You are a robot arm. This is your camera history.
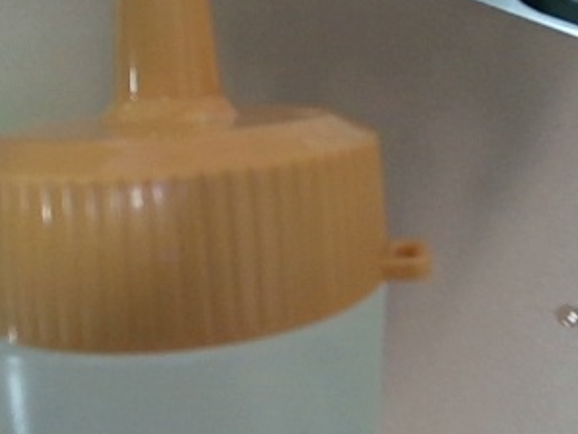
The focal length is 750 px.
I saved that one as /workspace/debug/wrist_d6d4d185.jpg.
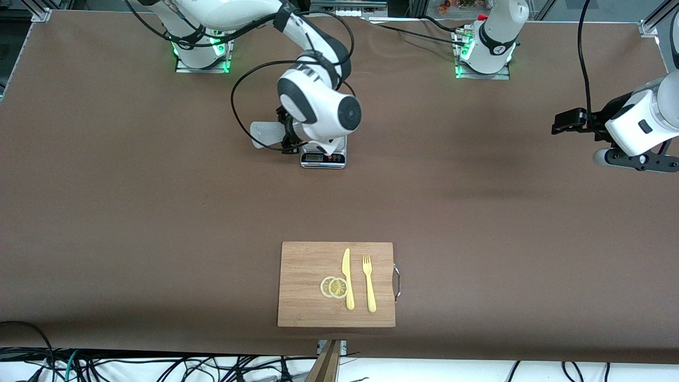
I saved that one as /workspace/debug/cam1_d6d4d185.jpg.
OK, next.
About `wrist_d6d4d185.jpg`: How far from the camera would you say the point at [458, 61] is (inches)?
10.1
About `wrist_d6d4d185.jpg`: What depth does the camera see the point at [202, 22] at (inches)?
9.9
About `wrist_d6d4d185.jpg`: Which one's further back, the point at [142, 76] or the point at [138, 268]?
point at [142, 76]
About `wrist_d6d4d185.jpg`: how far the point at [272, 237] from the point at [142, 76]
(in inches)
5.1
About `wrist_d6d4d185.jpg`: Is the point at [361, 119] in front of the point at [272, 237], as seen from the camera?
No.
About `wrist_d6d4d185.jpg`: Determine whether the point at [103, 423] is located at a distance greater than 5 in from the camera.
No.
